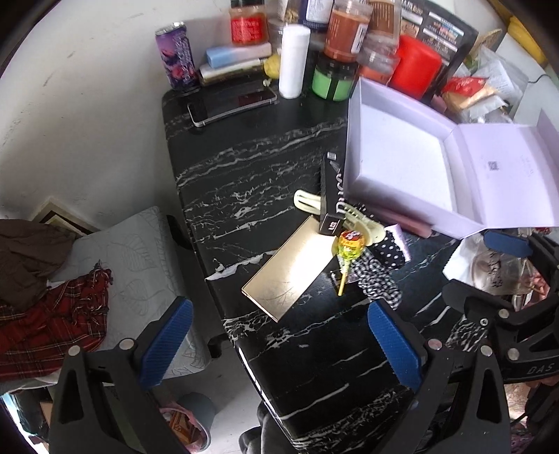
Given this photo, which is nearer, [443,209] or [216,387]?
[443,209]

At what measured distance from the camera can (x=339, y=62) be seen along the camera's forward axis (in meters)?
0.251

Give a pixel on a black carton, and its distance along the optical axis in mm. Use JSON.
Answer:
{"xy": [331, 194], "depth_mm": 203}

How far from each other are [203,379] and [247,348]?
85.5 cm

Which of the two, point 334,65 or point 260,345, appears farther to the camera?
point 334,65

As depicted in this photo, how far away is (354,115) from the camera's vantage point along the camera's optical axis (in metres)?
0.268

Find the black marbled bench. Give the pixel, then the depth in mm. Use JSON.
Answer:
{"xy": [252, 168], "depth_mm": 268}

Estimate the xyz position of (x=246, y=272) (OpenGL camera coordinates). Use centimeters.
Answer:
(-3.5, -4.0, -23.0)

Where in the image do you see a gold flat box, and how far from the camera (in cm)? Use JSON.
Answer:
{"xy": [288, 271], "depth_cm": 19.4}

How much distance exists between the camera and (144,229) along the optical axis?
1.728 ft

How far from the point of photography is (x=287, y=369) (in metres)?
0.201

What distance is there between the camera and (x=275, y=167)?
0.271m

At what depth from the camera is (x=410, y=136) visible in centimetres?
30.7

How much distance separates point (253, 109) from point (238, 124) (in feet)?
0.137

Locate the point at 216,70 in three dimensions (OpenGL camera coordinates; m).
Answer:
(-0.115, 0.307, -0.298)

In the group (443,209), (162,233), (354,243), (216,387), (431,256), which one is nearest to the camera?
(354,243)

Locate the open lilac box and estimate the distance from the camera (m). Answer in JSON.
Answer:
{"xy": [398, 154], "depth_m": 0.289}

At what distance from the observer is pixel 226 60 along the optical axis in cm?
28.2

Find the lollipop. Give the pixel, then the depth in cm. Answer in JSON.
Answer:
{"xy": [351, 244], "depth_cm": 18.1}

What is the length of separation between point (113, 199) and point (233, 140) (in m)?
0.519

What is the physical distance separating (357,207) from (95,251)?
702 millimetres

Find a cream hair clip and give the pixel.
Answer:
(375, 234)

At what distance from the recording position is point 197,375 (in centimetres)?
79.1
